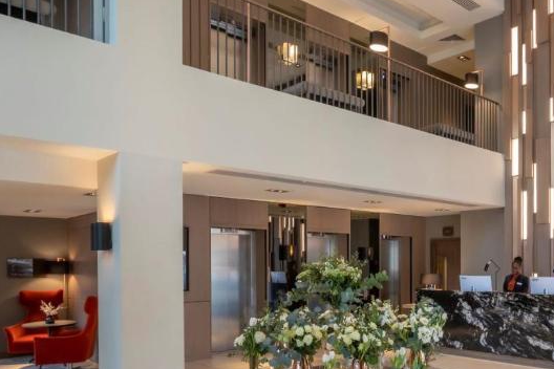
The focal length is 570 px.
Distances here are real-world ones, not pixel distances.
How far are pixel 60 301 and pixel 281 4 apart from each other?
283 inches

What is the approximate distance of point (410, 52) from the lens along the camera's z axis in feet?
46.5

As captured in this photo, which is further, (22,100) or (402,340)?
(22,100)

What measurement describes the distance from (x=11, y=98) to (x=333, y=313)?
3.59 meters

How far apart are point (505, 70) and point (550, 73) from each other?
38.5 inches

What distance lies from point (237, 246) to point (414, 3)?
604 cm

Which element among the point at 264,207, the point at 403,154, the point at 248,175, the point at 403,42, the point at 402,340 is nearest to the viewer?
the point at 402,340

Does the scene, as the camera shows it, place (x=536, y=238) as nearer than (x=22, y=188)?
No

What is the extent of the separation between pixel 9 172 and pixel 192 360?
13.9 ft

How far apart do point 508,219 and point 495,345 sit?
9.79 feet

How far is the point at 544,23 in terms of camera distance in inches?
406

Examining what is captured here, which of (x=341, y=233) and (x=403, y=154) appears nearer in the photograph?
(x=403, y=154)

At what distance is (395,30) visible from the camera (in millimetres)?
12816

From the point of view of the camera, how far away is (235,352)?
396 cm

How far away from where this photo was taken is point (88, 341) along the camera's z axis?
8778 millimetres

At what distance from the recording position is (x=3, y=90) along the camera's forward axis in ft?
17.8

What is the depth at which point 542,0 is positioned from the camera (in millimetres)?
10346

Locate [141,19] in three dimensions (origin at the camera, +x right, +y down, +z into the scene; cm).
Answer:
(-144, -179, 636)

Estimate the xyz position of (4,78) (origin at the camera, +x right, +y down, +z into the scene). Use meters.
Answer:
(-2.40, -0.95, 5.42)

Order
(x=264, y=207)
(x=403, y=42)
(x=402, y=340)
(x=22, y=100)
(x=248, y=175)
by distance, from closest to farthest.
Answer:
(x=402, y=340), (x=22, y=100), (x=248, y=175), (x=264, y=207), (x=403, y=42)

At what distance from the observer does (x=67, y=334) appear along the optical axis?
955cm

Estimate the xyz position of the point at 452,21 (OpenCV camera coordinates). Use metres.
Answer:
(3.85, -3.57, 11.96)

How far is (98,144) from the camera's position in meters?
5.95
